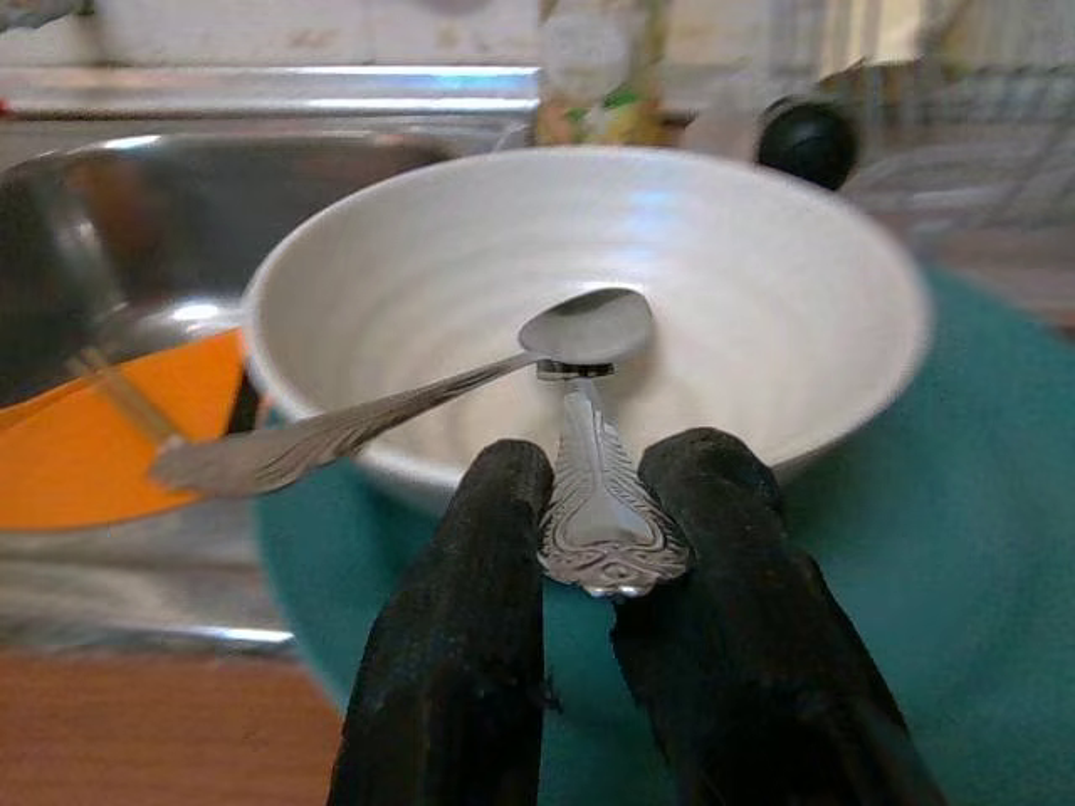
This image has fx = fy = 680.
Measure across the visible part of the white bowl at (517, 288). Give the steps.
Physical size ≈ 15.9 cm
Edge pixels: (265, 258), (927, 337)
Apparent size = √((927 - 265)² + (337 - 258)²) = 667 px
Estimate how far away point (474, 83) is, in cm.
53.0
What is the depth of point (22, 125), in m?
0.542
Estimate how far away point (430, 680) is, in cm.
5.7
